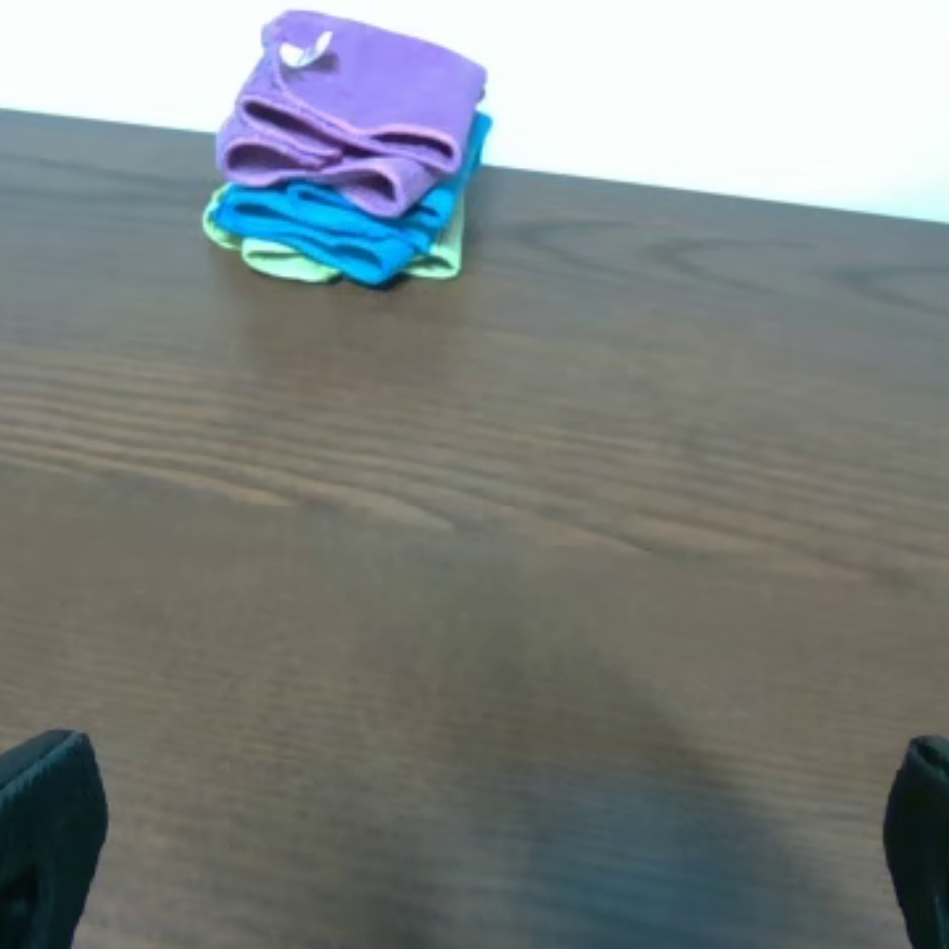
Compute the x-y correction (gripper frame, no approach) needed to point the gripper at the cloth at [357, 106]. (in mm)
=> Left 64 millimeters, up 51 millimeters
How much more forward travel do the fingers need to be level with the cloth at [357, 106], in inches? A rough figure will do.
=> Approximately 15 inches
